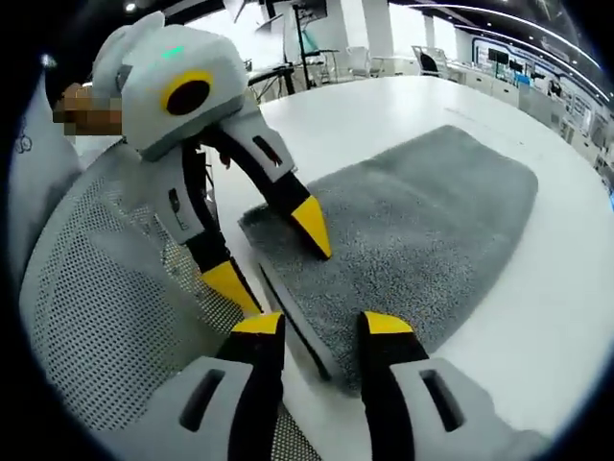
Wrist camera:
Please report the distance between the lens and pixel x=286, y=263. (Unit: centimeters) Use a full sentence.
The distance from the camera to pixel x=286, y=263 is 15.5 centimeters.
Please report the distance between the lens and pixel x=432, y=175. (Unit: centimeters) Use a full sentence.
The distance from the camera to pixel x=432, y=175 is 19.6 centimeters.
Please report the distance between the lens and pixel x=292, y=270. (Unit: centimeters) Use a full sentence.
The distance from the camera to pixel x=292, y=270 is 15.0 centimeters.
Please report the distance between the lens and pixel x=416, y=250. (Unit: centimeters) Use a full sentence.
The distance from the camera to pixel x=416, y=250 is 14.3 centimeters.
